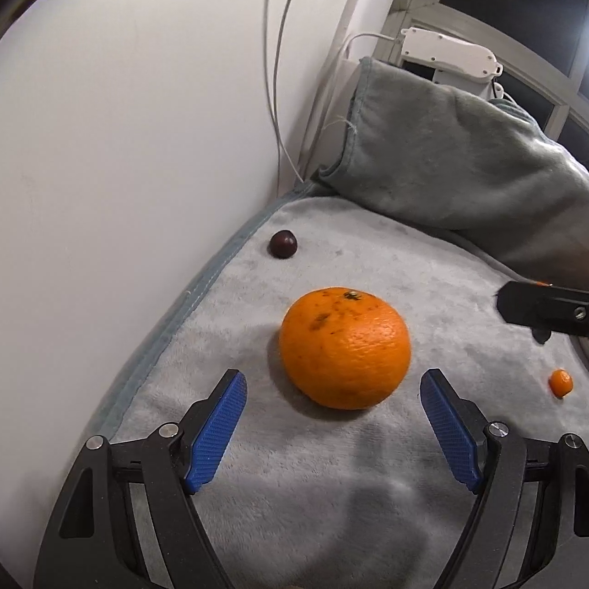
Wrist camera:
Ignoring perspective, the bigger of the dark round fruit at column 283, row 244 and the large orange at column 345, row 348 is the large orange.
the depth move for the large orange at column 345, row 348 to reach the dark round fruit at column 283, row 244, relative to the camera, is farther
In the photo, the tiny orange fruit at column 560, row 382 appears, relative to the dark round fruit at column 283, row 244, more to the right.
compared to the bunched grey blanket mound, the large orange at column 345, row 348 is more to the left in this shot.
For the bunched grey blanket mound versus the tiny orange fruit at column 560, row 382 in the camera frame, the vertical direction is up.
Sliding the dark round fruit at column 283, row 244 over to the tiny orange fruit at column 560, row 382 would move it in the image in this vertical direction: down.
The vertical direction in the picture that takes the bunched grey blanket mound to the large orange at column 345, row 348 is down.
